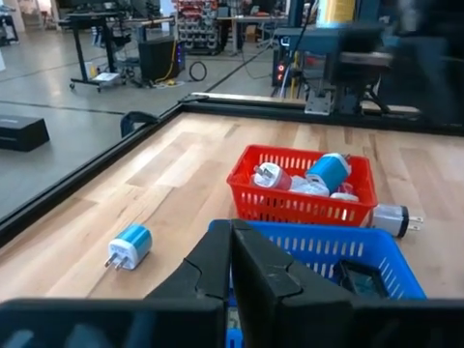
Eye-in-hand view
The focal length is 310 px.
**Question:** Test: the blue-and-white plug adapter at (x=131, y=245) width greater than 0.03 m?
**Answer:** Yes.

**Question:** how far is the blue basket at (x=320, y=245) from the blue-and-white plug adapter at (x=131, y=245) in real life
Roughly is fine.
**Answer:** About 0.17 m.

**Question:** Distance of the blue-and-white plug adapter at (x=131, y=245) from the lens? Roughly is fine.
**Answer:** About 0.30 m.

